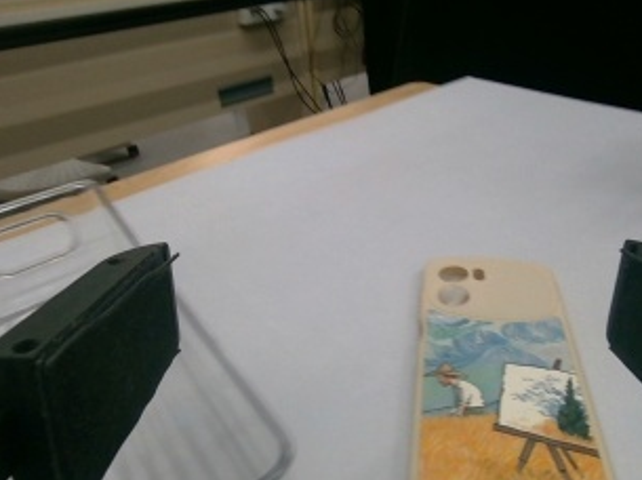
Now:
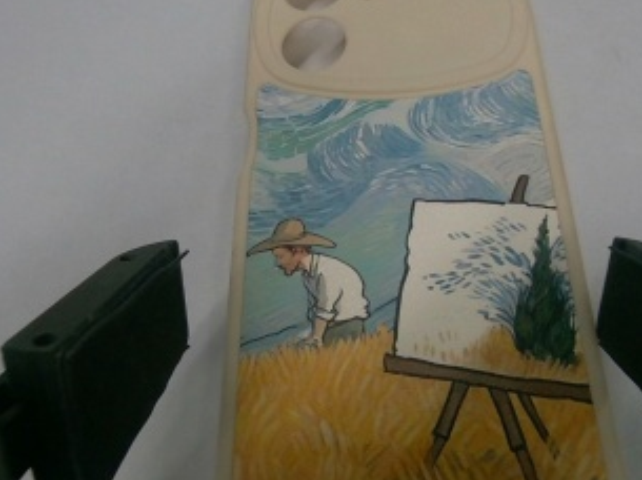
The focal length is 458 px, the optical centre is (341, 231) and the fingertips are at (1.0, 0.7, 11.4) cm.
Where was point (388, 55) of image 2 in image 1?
[490, 304]
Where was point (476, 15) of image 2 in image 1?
[532, 292]
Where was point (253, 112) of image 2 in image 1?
[425, 320]
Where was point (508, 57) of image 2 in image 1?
[549, 311]
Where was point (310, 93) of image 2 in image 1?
[452, 315]
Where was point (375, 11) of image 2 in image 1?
[483, 286]
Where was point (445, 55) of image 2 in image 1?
[518, 306]
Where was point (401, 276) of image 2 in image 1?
[500, 392]
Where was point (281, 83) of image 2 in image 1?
[438, 310]
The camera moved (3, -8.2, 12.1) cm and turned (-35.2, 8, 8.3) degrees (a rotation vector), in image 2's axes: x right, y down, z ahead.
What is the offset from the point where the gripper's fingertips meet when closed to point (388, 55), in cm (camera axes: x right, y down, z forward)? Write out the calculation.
Match in image 1: (490, 304)
Lens distortion: small
Corrected for the turn = (490, 304) rotated by (35.2, -8, -8.3) degrees = (420, -11)
Parallax in y = -11 - 55 = -66 px
Pixels from centre = -11 - 231 = -242 px
Depth = (focal length * move down - pixels from centre * move ahead) / parallax = (458 * (-8.2) - (-242) * 12.1) / (-66) = (-3755.6 - (-2928.2)) / (-66) = -827.4 / (-66) = 12.5 cm
Right of the camera = (x - centre x) * depth / focal length = (388 - 341) * 12.5 / 458 = 1.3 cm
Down from the camera = (y - centre y) * depth / focal length = (55 - 231) * 12.5 / 458 = -4.8 cm
From the fingertips = (right, down, depth) - fingertips = (1.3, -4.8, 12.5) - (1.0, 0.7, 11.4) = (0.3, -5.5, 1.1) cm
Between the fingers? no
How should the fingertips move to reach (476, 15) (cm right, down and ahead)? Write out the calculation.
Match in image 1: (532, 292)
Lens distortion: small
Corrected for the turn = (532, 292) rotated by (35.2, -8, -8.3) degrees = (464, -32)
Parallax in y = -32 - 15 = -47 px
Pixels from centre = -32 - 231 = -263 px
Depth = (focal length * move down - pixels from centre * move ahead) / parallax = (458 * (-8.2) - (-263) * 12.1) / (-47) = (-3755.6 - (-3182.3)) / (-47) = -573.3 / (-47) = 12.2 cm
Right of the camera = (x - centre x) * depth / focal length = (476 - 341) * 12.2 / 458 = 3.6 cm
Down from the camera = (y - centre y) * depth / focal length = (15 - 231) * 12.2 / 458 = -5.8 cm
From the fingertips = (right, down, depth) - fingertips = (3.6, -5.8, 12.2) - (1.0, 0.7, 11.4) = (2.6, -6.5, 0.8) cm
Between the fingers? no
